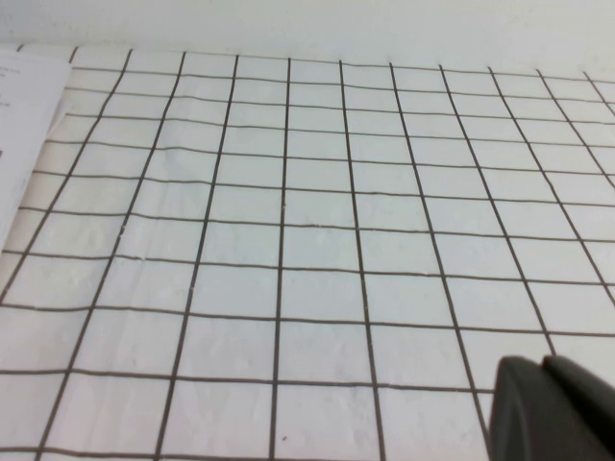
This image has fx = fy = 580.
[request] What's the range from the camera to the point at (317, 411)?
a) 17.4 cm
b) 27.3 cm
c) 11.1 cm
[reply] b
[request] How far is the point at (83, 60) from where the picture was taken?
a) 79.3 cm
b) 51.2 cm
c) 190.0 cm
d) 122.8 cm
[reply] b
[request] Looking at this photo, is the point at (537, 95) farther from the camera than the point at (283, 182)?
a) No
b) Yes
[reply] b
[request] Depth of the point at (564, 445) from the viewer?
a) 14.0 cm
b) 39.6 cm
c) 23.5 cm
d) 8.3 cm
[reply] d
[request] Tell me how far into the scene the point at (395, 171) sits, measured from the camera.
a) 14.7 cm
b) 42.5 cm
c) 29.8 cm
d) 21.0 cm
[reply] b
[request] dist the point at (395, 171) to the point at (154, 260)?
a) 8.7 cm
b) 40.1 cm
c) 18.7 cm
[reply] c
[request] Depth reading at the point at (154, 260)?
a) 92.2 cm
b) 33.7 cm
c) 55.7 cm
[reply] b
